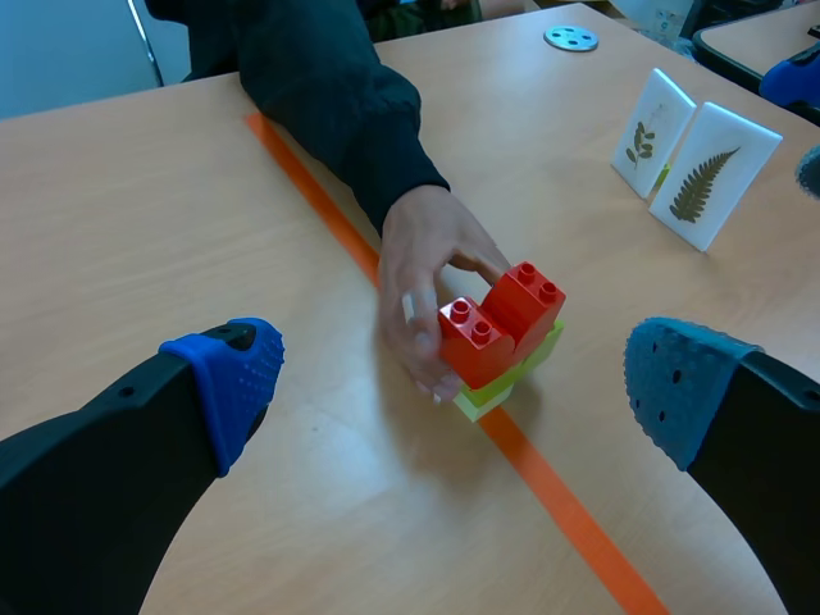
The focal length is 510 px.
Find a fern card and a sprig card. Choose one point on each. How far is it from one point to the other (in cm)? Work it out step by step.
Fern card: pixel (704, 176), depth ≈ 41.6 cm
Sprig card: pixel (643, 133), depth ≈ 47.2 cm
Difference in the image plane ≈ 6.1 cm
Depth difference = 47.2 - 41.6 = 5.6 cm
Total distance = √(difference in the image plane² + depth difference²) = √(6.1² + 5.6²) = 8.3 cm
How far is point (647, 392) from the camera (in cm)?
10.7
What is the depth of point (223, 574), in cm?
25.8
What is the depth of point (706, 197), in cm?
42.1
